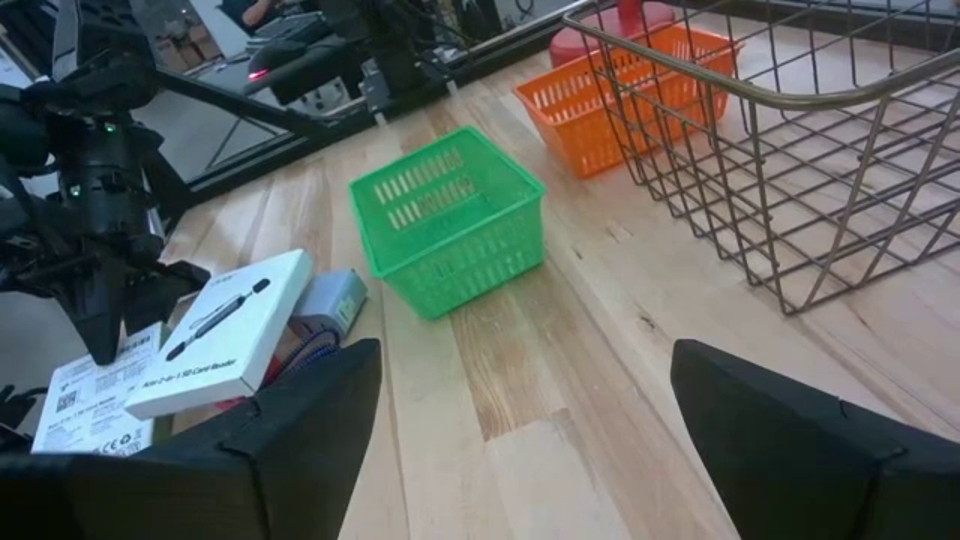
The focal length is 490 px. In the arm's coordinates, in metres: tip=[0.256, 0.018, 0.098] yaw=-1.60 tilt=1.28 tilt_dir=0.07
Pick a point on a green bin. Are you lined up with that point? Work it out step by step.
Green bin: pixel (447, 218)
Spot straight below the gripper: below the picture
Gap right in the picture: about -0.080 m
Gap up in the picture: about 0.278 m
Picture right, in the arm's axes = (cos(yaw), sin(yaw)) = (cos(-1.60), sin(-1.60)) = (-0.029, -1.000)
Picture up, in the arm's axes = (-sin(yaw), cos(yaw)) = (1.000, -0.029)
Move = gap right * picture right + gap up * picture up = -0.080 * (-0.029, -1.000) + 0.278 * (1.000, -0.029) = (0.280, 0.072) m
Target = tip + move = (0.256, 0.018) + (0.280, 0.072) = (0.536, 0.090) m
Distance to move = sqrt(0.280^2 + 0.072^2) = 0.289 m
Lined up (within 0.02 m)? 0.289 >= 0.02, so no
